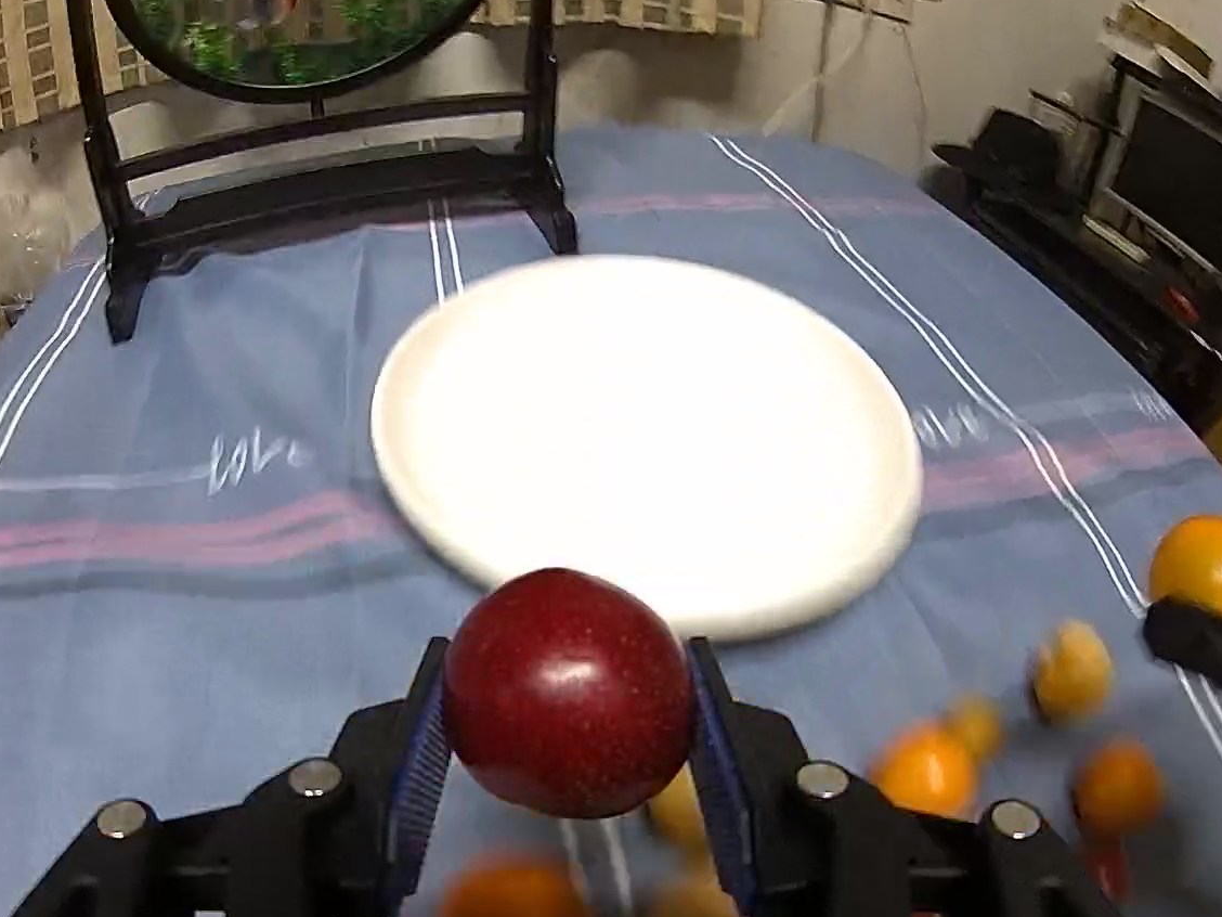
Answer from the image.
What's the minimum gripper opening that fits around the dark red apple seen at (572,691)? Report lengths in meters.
Looks like 0.037 m.
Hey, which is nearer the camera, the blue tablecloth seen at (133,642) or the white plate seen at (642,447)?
Closer: the blue tablecloth
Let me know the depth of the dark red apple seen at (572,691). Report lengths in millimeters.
I'd estimate 89 mm.
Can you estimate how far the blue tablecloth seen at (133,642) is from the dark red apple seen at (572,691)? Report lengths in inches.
I get 8.9 in.
